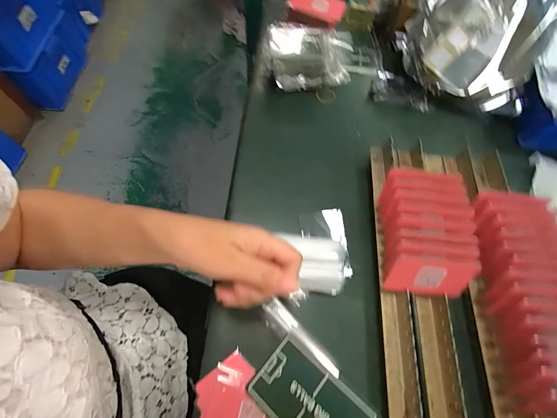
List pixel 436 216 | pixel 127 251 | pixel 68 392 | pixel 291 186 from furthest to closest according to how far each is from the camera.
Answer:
1. pixel 291 186
2. pixel 436 216
3. pixel 127 251
4. pixel 68 392

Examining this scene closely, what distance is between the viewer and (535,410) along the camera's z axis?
0.25 m

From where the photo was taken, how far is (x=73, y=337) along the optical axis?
210 mm

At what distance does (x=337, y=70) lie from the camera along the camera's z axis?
0.47 metres

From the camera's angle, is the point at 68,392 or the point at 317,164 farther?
the point at 317,164

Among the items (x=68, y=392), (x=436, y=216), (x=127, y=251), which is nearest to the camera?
(x=68, y=392)

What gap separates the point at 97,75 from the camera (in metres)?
1.39

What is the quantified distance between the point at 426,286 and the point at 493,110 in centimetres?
36.4

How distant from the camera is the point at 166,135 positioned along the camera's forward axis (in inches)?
51.76

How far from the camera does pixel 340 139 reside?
0.45 m

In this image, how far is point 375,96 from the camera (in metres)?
0.48

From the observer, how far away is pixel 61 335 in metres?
0.20

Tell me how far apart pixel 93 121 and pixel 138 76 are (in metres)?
0.36

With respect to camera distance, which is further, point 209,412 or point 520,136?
point 520,136

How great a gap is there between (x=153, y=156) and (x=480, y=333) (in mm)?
1351

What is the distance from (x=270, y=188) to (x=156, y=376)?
11.25 inches

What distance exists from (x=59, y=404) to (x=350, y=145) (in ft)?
1.42

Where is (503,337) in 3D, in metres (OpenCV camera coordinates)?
(0.228, 0.130, 0.280)

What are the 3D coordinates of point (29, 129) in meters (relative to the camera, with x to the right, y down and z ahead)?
(-1.208, -0.386, 1.351)

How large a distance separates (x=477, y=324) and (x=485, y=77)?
367 millimetres

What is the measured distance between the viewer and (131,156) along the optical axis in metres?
1.26

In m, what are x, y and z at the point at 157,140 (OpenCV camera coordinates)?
(-0.570, -0.322, 1.306)

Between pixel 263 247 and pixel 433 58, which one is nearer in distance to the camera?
pixel 263 247
